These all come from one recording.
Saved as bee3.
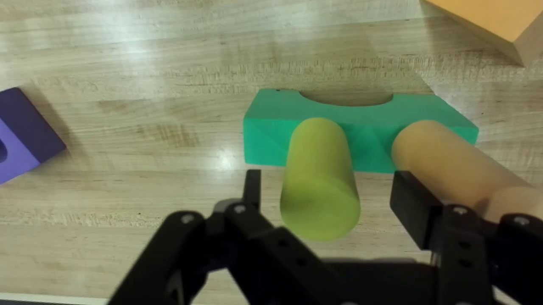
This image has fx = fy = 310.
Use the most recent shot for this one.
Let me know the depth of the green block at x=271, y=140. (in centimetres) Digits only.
21.5
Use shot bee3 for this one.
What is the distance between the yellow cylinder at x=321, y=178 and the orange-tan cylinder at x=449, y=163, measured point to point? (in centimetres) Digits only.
6.4
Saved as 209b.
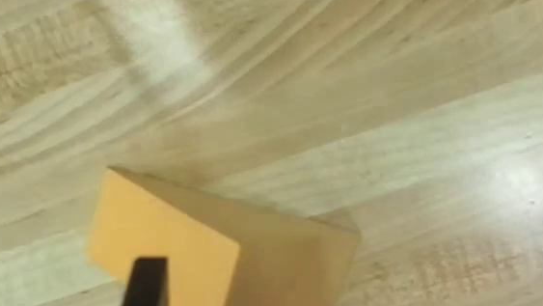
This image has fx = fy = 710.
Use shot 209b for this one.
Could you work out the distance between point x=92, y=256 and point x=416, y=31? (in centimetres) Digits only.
14.8
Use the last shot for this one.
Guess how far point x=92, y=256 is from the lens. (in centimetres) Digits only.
27.0
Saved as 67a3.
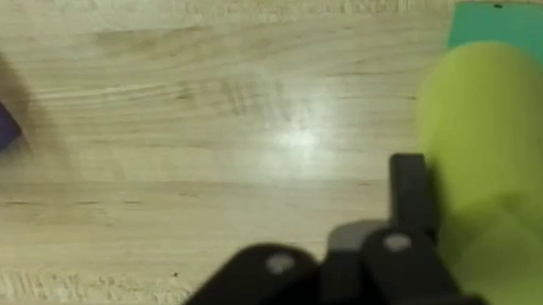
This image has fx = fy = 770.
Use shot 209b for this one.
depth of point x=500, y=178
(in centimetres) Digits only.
27.7
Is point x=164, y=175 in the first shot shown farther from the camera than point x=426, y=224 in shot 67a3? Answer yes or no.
yes
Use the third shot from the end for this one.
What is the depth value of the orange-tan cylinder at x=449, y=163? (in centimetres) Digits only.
15.1
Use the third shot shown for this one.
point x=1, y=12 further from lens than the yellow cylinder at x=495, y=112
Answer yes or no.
yes
